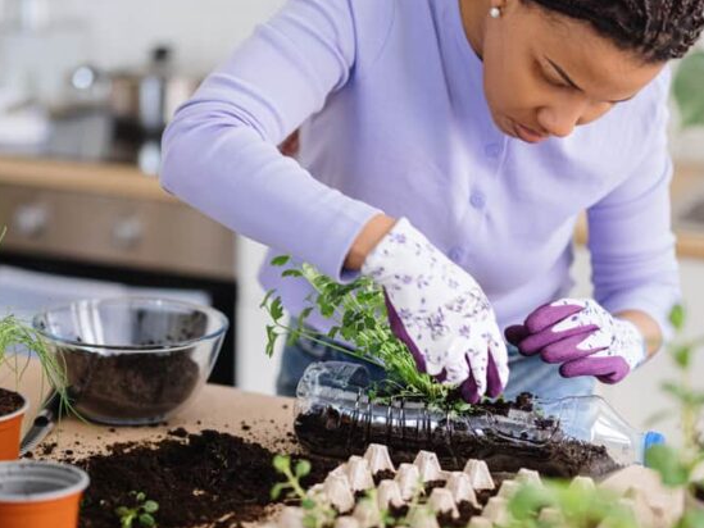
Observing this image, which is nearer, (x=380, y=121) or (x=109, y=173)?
(x=380, y=121)

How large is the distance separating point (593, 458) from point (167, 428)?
45 cm

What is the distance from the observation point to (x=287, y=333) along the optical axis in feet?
5.31

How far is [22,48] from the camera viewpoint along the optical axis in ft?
11.2

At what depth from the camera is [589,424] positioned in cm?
143

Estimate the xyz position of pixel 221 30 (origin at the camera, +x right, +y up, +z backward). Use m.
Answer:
(-0.31, 0.55, -3.34)

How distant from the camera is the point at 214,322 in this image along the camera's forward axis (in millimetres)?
1588

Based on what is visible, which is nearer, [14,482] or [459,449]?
[14,482]

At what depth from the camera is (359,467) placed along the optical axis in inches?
51.1

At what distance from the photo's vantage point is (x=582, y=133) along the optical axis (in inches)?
68.3

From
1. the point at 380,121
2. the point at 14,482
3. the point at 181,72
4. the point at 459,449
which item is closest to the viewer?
the point at 14,482

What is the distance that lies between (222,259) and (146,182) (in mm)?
210

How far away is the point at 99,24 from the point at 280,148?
1.79 m

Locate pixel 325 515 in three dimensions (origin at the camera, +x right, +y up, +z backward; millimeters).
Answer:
(-23, -214, -1198)

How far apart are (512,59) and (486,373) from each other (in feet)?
1.09

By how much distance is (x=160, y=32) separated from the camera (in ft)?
11.2

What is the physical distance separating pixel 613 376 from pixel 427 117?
373 millimetres

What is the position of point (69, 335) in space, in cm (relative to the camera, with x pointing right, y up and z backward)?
(-31, -8, -158)

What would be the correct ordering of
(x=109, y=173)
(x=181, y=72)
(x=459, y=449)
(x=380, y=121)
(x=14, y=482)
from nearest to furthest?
(x=14, y=482)
(x=459, y=449)
(x=380, y=121)
(x=109, y=173)
(x=181, y=72)

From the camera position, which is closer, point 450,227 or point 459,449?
point 459,449

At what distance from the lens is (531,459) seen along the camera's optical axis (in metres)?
1.39

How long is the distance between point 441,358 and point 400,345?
8 cm

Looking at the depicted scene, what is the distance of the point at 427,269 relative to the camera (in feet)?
4.55
